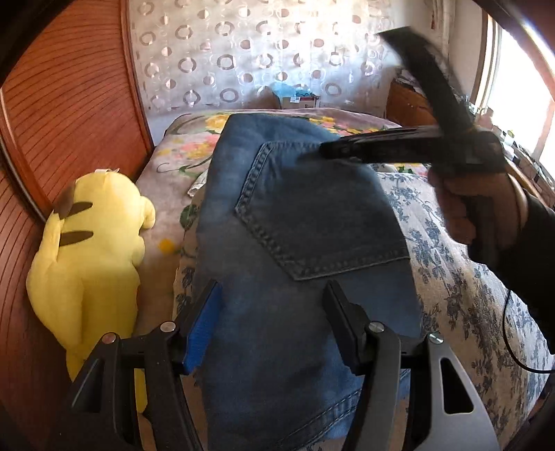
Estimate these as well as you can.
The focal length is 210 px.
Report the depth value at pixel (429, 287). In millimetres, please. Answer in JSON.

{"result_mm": 161}

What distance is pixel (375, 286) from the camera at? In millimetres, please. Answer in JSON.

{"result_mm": 125}

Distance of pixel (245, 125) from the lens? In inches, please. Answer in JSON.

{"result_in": 7.4}

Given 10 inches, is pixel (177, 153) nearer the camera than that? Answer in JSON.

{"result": false}

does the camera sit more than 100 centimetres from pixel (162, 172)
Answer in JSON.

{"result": false}

